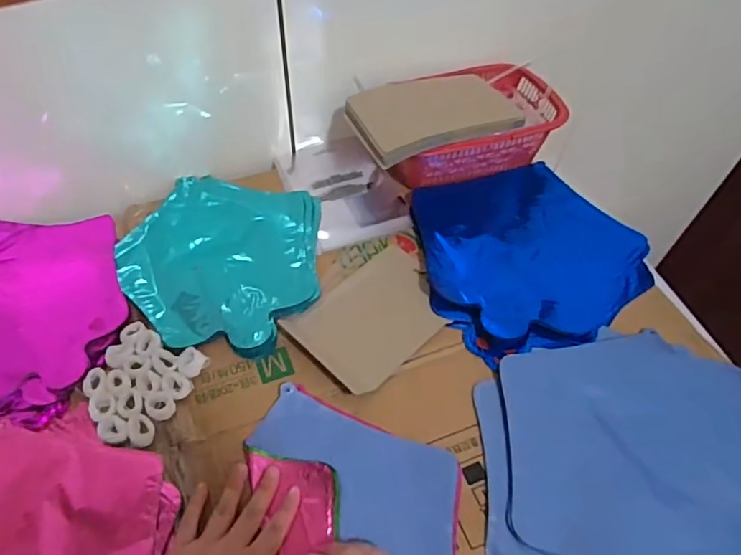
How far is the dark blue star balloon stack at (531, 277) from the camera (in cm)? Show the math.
Endpoints: (428, 294), (649, 245)
True size ≈ 24.6 cm
Size in the image = √((649 - 428)² + (294 - 245)²) = 226 px
Focal length ≈ 530 px
Depth = focal length · true size / size in the image = 530 · 24.6 / 226 = 57.7 cm
